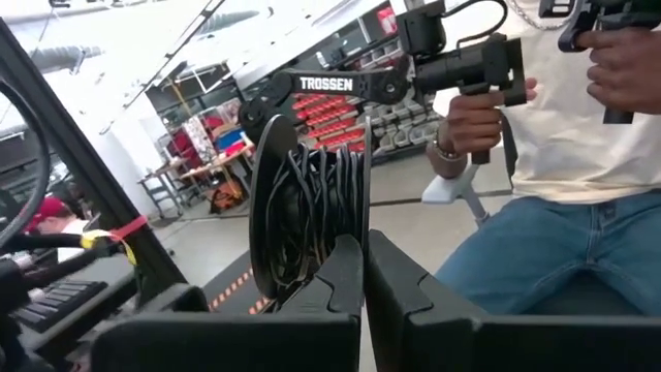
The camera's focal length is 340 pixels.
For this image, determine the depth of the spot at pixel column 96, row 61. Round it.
It's roughly 4.17m from the lens.
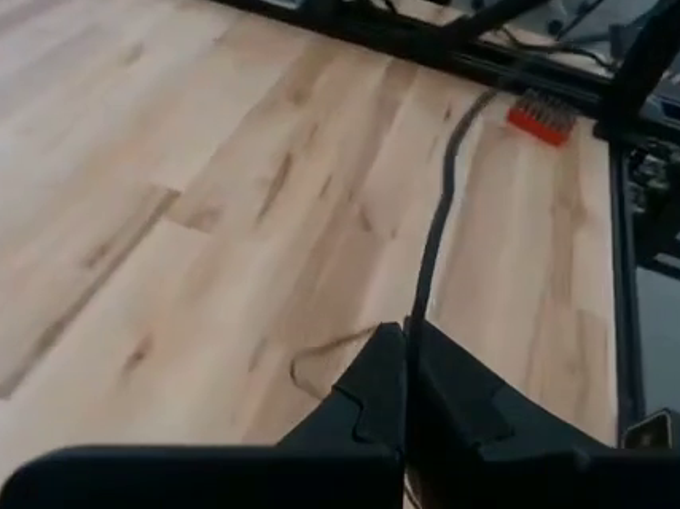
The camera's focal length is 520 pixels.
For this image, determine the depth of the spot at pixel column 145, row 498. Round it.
It's roughly 0.03m from the lens.
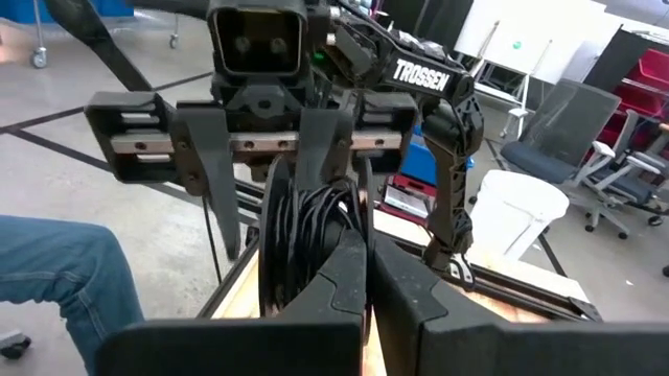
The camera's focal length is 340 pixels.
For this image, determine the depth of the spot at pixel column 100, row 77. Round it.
It's roughly 2.91m from the lens.
